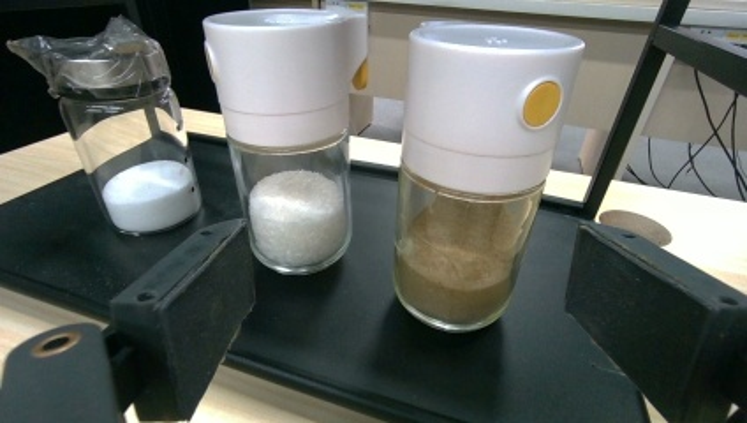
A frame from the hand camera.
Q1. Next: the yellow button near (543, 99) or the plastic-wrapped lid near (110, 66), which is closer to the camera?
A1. the yellow button

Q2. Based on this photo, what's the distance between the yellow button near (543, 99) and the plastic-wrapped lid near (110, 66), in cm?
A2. 20cm

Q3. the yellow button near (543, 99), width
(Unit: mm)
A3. 15mm

